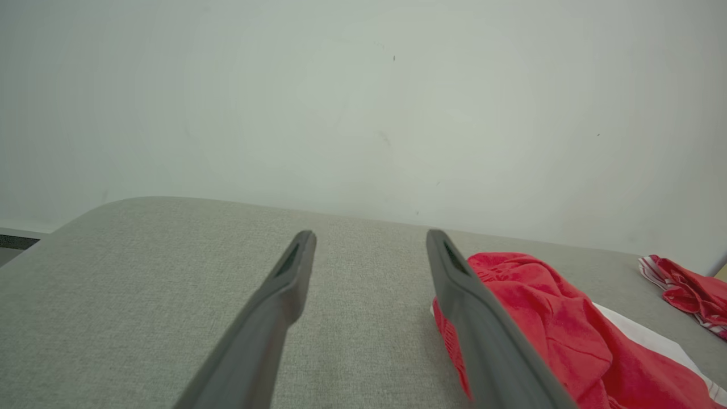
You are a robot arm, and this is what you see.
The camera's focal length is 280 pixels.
Of pixel (454, 166) and pixel (675, 199), which one is farther from the camera? Answer: Pixel (675, 199).
Estimate the distance between the camera and pixel (331, 180). Answer: 25.9 in.
Tell me the depth offset from pixel (625, 358) to pixel (359, 90). Answer: 15.3 in.
How far is pixel (417, 245) from where the picture was taken? Answer: 14.3 in.
Estimate how far from the lens pixel (103, 215) is. Answer: 13.0 in.
Estimate the true distance between pixel (454, 166) and pixel (103, 215). Answer: 25.4 in.
